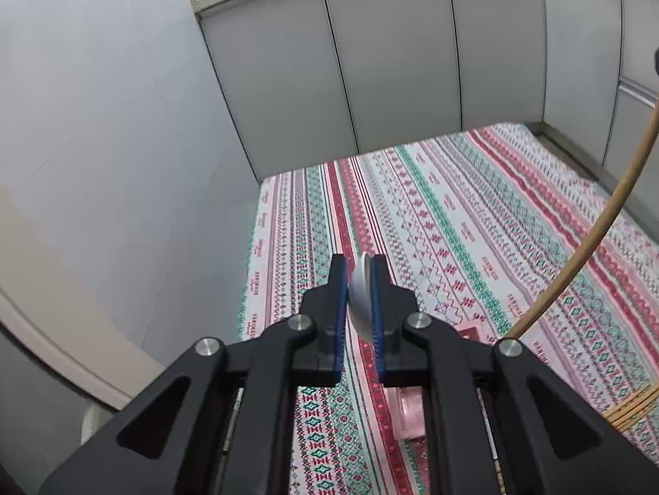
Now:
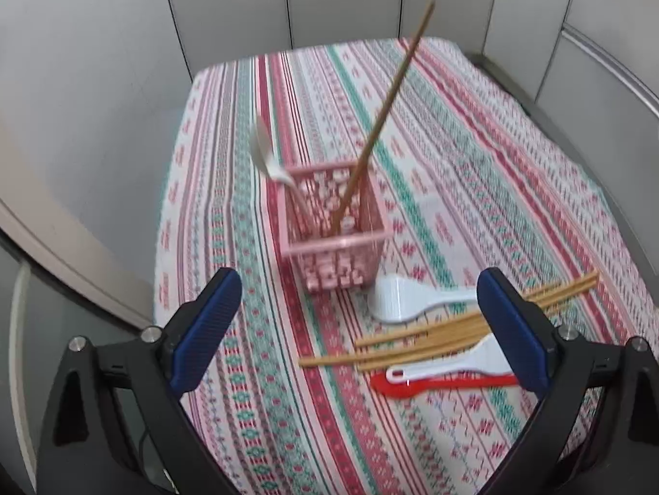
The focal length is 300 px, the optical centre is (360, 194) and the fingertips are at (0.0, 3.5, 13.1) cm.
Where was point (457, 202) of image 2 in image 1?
[554, 323]
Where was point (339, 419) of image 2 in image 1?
out of view
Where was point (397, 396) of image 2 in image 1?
out of view
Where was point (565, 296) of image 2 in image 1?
[653, 397]
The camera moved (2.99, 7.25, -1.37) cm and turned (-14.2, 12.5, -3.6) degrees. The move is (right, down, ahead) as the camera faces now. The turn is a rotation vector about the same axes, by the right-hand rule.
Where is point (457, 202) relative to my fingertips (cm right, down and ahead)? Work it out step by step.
Same point in image 1: (554, 323)
Lens distortion: too large to triangulate
Depth ≈ 33.6 cm
Right of the camera ≈ 11.3 cm
Down from the camera ≈ 0.9 cm
Offset = (right, down, depth) - fingertips = (11.3, 0.9, 33.6) - (0.0, 3.5, 13.1) = (11.3, -2.6, 20.5) cm
Between the fingers? no
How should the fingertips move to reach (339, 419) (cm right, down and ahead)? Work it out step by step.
Same point in image 1: out of view, so can't triangulate
Depth ≈ 19.1 cm
Right of the camera ≈ -1.7 cm
Down from the camera ≈ 18.2 cm
Offset = (right, down, depth) - fingertips = (-1.7, 18.2, 19.1) - (0.0, 3.5, 13.1) = (-1.7, 14.7, 6.0) cm
Between the fingers? no
